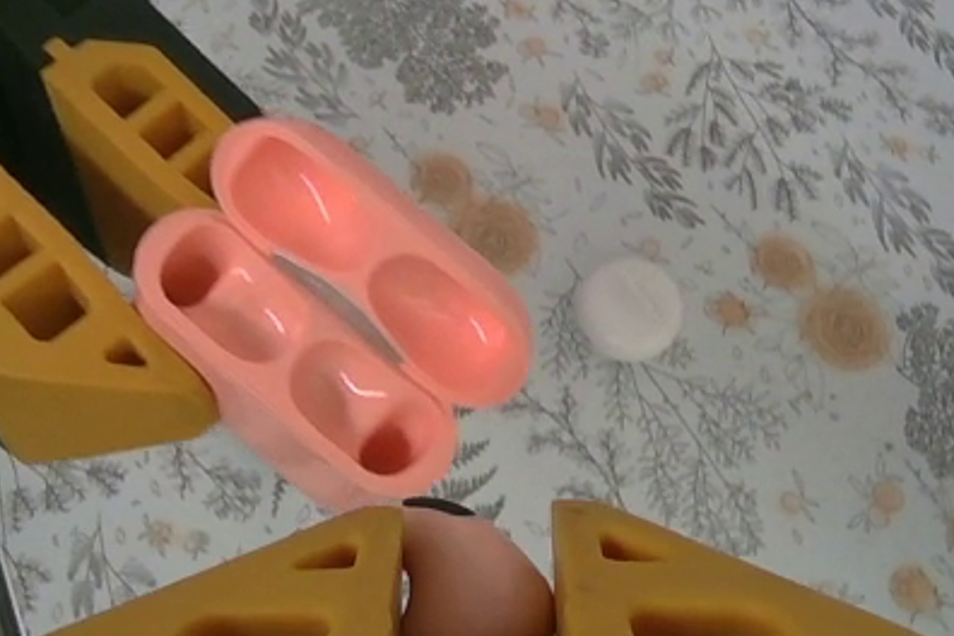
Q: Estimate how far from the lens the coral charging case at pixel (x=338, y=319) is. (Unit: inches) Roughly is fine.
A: around 6 inches
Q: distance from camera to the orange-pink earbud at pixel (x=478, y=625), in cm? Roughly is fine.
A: around 8 centimetres
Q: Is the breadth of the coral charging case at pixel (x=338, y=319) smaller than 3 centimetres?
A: no
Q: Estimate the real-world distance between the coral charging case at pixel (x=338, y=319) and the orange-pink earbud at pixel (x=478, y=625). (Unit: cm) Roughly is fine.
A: around 8 centimetres
